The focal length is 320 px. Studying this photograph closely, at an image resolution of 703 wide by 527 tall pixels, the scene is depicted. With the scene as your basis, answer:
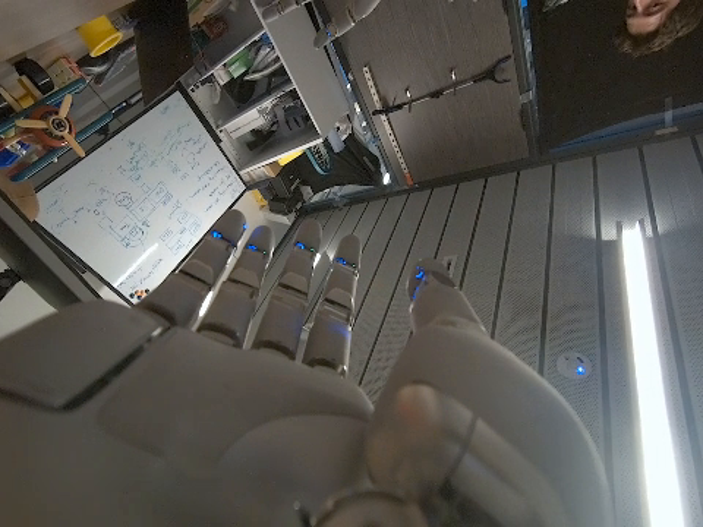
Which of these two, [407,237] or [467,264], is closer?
[467,264]

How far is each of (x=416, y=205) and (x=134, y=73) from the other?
2246 millimetres

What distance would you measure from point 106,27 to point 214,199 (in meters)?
1.744

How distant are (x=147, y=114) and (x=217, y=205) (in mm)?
670

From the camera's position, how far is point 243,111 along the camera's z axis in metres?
2.350

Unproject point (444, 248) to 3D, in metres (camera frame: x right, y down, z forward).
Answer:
(0.604, -0.091, 2.167)

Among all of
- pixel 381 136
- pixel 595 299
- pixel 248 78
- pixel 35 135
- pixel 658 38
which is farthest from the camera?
pixel 381 136

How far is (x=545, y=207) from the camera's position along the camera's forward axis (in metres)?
2.039

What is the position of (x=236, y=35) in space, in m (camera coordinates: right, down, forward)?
(-0.803, -1.459, 2.243)

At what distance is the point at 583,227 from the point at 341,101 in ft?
5.399

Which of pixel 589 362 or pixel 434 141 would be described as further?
pixel 434 141

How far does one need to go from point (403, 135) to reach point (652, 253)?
158.8 cm

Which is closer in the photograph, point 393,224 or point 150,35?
point 150,35

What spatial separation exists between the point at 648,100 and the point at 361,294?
1898 millimetres

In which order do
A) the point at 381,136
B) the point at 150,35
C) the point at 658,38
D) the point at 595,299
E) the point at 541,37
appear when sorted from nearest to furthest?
1. the point at 150,35
2. the point at 658,38
3. the point at 595,299
4. the point at 541,37
5. the point at 381,136

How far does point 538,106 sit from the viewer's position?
210.0 cm

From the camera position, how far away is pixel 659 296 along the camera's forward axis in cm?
140.0

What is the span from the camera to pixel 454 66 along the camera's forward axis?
6.807ft

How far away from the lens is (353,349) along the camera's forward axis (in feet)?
6.230

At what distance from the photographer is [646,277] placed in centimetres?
134.8

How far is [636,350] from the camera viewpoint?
1181mm

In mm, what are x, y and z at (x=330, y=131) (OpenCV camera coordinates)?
(-150, -829, 2213)

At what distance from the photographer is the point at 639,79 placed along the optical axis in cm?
186.1
